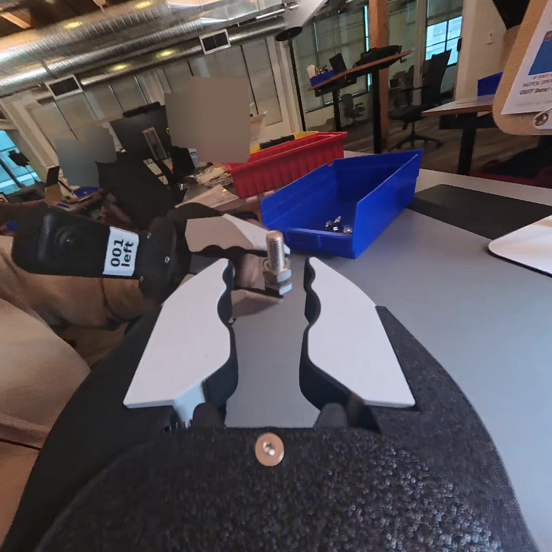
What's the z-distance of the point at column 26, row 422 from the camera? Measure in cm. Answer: 20.3
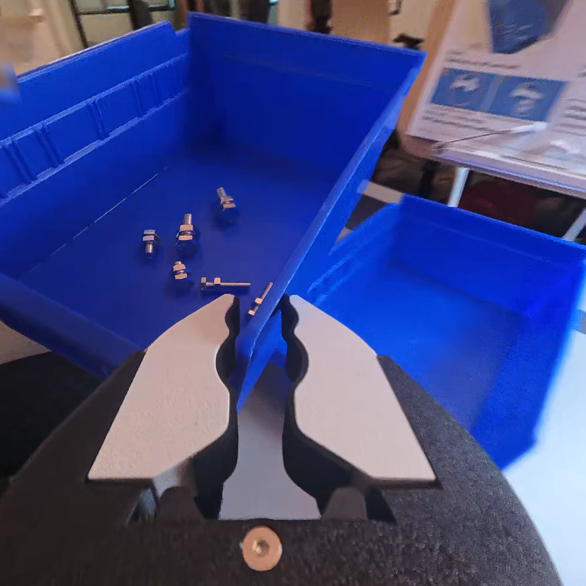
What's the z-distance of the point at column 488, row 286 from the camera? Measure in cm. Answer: 45.8
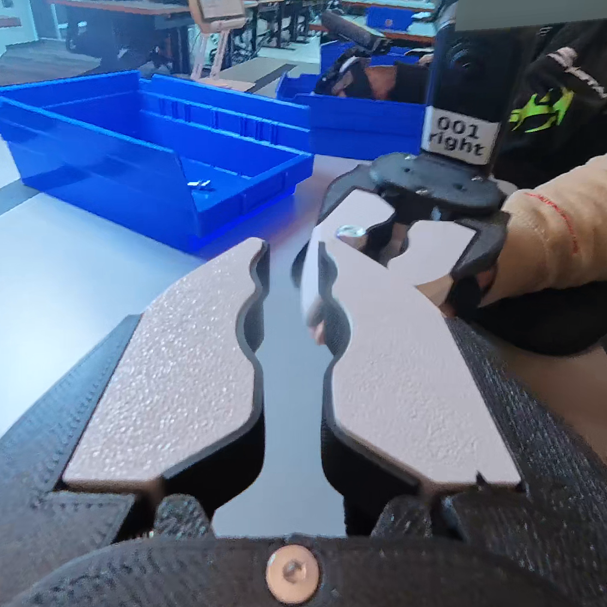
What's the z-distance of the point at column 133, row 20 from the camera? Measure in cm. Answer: 288.1
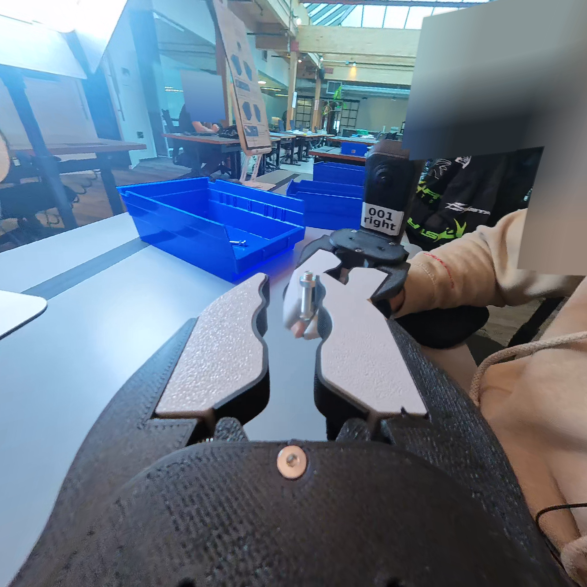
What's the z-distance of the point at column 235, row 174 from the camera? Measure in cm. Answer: 397.1
